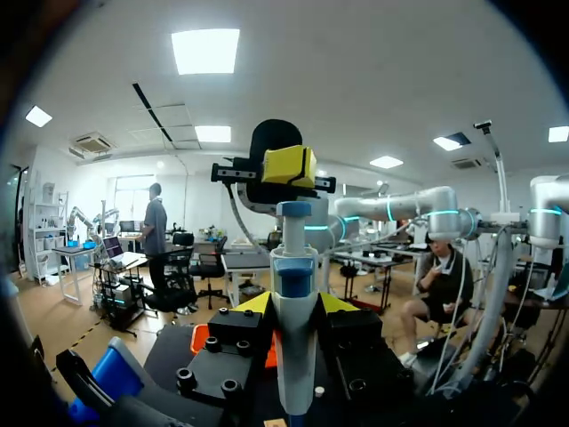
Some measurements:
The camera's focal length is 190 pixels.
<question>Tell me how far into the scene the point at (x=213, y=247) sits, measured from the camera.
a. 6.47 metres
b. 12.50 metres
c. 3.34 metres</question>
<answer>c.</answer>
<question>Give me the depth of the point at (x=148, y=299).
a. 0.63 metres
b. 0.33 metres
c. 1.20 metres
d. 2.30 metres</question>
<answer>c.</answer>
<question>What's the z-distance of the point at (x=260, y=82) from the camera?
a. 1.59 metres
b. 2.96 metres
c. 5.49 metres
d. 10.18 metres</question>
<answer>a.</answer>
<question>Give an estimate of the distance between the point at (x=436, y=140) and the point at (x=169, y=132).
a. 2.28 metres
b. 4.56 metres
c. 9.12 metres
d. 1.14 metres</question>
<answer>b.</answer>
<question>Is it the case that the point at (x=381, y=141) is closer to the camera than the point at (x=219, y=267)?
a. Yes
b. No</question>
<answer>b.</answer>
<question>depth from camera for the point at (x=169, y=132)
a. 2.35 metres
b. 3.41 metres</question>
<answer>a.</answer>
